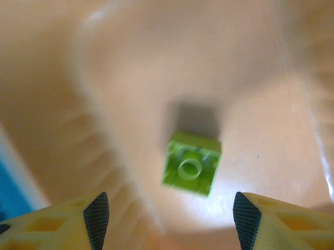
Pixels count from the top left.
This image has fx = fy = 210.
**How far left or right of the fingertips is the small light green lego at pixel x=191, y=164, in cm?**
right: 1.3

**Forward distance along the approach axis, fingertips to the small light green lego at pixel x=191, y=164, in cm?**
3.7

